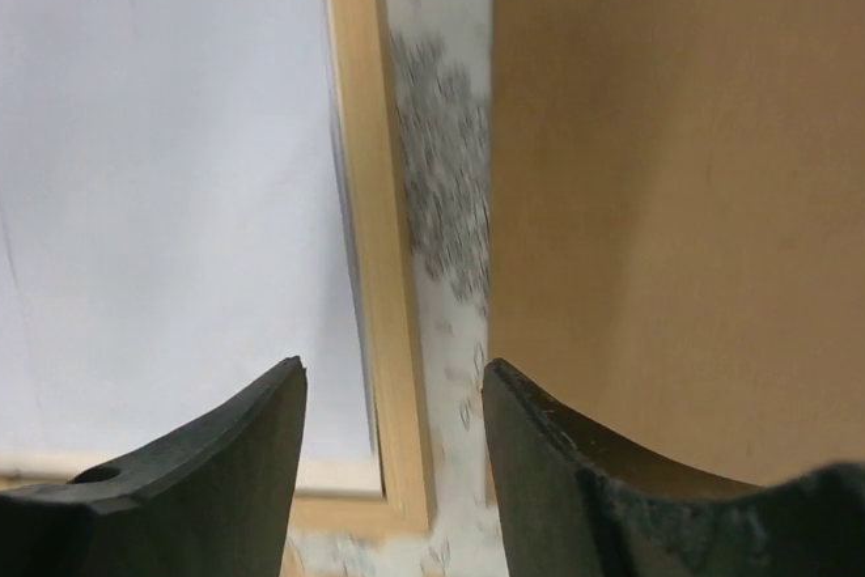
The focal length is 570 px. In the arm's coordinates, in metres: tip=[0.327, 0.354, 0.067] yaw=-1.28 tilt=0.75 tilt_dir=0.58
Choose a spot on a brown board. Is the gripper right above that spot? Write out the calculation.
Brown board: pixel (719, 191)
Going straight down, the gripper lands at: (439, 323)
Gap right in the picture ≈ 0.090 m
Gap up in the picture ≈ 0.046 m
Picture right, in the arm's axes = (cos(yaw), sin(yaw)) = (cos(-1.28), sin(-1.28)) = (0.287, -0.958)
Picture up, in the arm's axes = (-sin(yaw), cos(yaw)) = (0.958, 0.287)
Move = gap right × picture right + gap up × picture up = 0.090 × (0.287, -0.958) + 0.046 × (0.958, 0.287) = (0.070, -0.073) m
New position = tip + move = (0.327, 0.354) + (0.070, -0.073) = (0.397, 0.281) m
Length of the move = √(0.070² + (-0.073)²) = 0.101 m
Lined up (within 0.02 m)? 0.101 ≥ 0.02, so no
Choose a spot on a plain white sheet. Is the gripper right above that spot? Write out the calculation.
Plain white sheet: pixel (90, 259)
Going straight down, the gripper lands at: (439, 323)
Gap right in the picture ≈ -0.153 m
Gap up in the picture ≈ 0.021 m
Picture right, in the arm's axes = (cos(yaw), sin(yaw)) = (cos(-1.28), sin(-1.28)) = (0.287, -0.958)
Picture up, in the arm's axes = (-sin(yaw), cos(yaw)) = (0.958, 0.287)
Move = gap right × picture right + gap up × picture up = -0.153 × (0.287, -0.958) + 0.021 × (0.958, 0.287) = (-0.024, 0.153) m
New position = tip + move = (0.327, 0.354) + (-0.024, 0.153) = (0.303, 0.507) m
Length of the move = √((-0.024)² + 0.153²) = 0.155 m
Lined up (within 0.02 m)? 0.155 ≥ 0.02, so no
